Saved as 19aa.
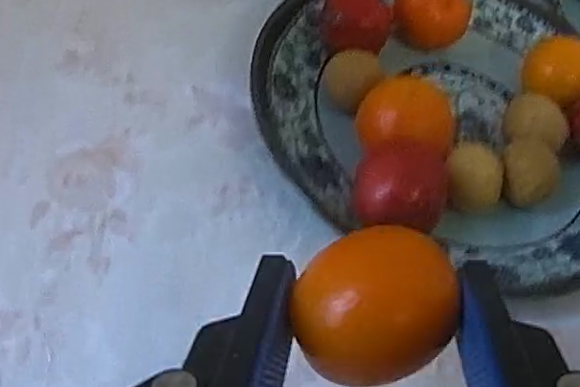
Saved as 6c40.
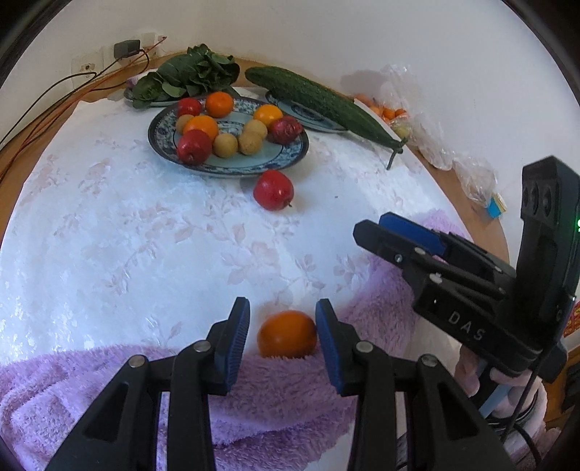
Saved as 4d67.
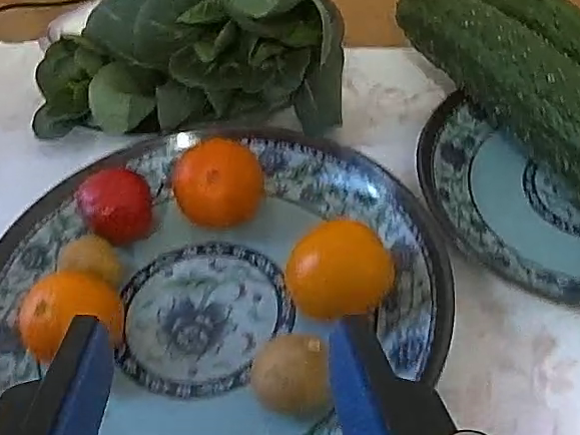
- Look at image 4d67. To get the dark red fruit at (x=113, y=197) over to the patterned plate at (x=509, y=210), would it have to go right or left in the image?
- Right
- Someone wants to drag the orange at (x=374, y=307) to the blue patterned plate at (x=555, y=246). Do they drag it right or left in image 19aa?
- Right
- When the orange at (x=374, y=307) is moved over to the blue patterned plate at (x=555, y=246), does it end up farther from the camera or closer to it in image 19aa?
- Farther
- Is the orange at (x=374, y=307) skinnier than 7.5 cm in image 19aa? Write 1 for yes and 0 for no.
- 1
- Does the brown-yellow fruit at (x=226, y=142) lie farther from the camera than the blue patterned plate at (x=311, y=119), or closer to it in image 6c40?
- Closer
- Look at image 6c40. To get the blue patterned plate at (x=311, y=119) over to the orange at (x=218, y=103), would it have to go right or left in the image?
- Left
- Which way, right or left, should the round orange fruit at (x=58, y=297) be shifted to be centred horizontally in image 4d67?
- Right
